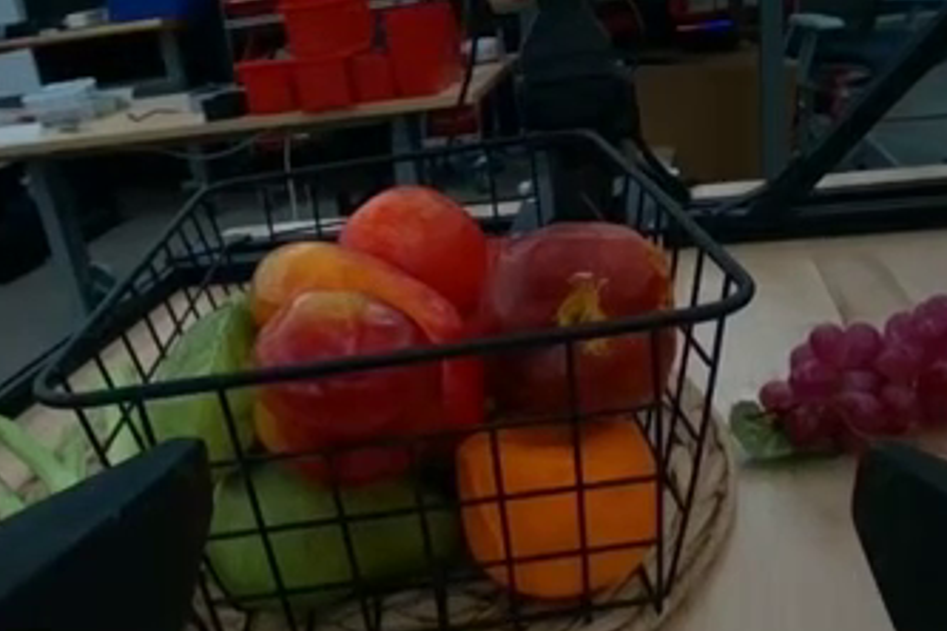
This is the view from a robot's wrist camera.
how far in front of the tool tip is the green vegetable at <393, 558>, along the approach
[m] 0.190 m
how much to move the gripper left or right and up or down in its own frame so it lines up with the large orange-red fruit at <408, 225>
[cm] left: 3.5 cm / down: 3.3 cm
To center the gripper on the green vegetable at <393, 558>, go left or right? left
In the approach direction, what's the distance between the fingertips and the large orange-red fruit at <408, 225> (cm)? 27.4 cm
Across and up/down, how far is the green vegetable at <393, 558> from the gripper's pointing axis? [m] left: 0.037 m / down: 0.137 m
